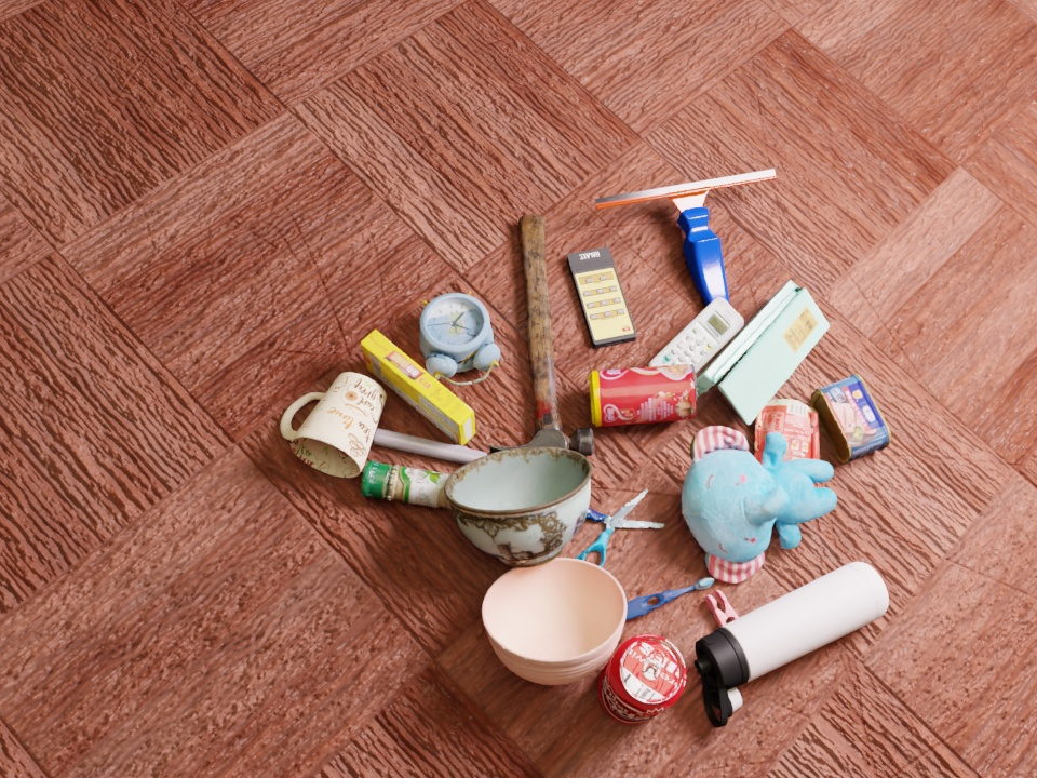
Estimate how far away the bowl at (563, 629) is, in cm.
103.5
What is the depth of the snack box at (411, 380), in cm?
113.3
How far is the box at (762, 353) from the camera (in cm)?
122.6
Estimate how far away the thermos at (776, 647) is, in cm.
108.9
